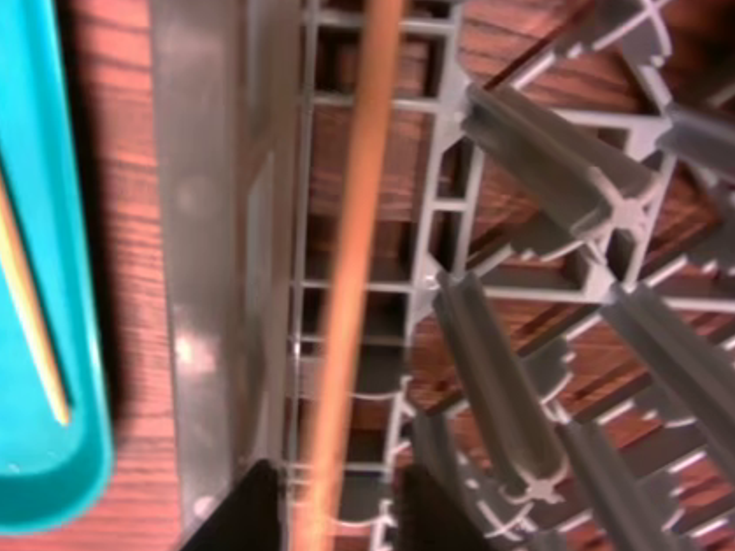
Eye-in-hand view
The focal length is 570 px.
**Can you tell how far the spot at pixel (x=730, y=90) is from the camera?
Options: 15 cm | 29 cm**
15 cm

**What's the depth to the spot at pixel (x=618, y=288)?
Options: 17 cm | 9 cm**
17 cm

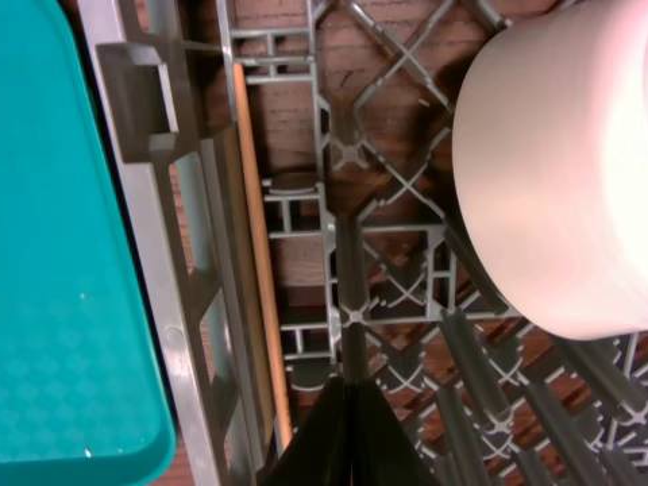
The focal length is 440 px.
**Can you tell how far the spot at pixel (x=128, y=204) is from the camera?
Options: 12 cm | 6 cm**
12 cm

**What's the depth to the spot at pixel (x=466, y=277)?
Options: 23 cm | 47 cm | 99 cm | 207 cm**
23 cm

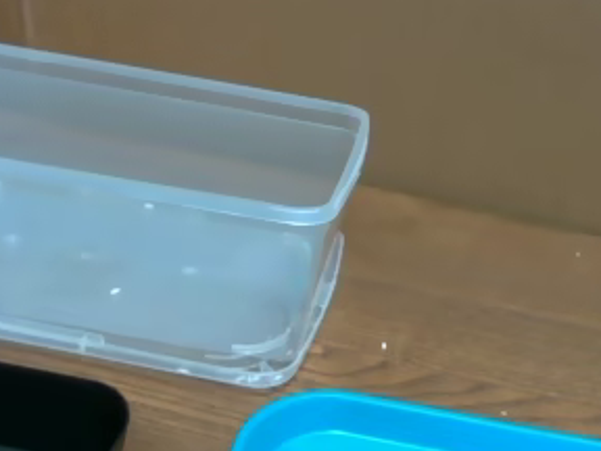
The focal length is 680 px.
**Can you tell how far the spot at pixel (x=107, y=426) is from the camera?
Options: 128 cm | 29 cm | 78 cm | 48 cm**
29 cm

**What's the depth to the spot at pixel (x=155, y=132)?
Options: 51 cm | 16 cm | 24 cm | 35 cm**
51 cm

